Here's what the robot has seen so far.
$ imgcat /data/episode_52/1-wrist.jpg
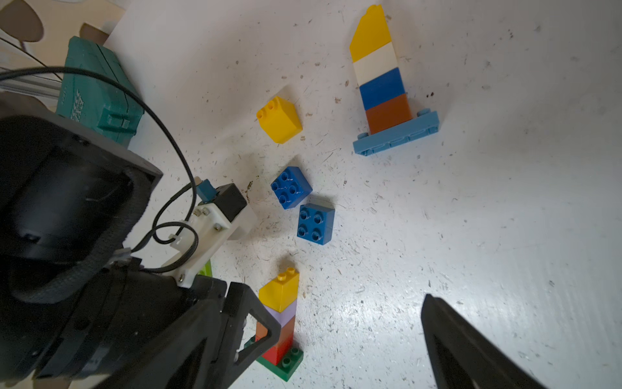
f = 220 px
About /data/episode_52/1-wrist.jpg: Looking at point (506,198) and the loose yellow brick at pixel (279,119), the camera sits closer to point (506,198).
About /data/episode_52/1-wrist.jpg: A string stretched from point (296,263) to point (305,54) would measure 22 centimeters.
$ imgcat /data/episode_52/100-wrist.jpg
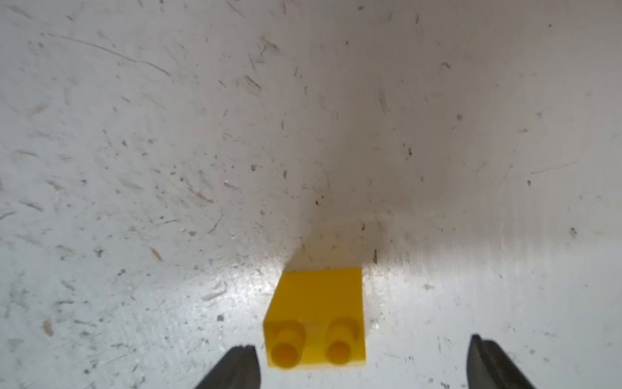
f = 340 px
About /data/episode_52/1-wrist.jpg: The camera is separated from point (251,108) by 28 centimeters.
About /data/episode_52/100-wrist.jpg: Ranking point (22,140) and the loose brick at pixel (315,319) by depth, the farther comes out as point (22,140).
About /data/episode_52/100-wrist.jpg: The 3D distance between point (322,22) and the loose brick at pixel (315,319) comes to 9 centimeters.
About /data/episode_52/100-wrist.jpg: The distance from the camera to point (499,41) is 11 centimeters.
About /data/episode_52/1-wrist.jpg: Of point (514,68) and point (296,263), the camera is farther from point (296,263).
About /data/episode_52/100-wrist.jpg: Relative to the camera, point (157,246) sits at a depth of 14 centimeters.
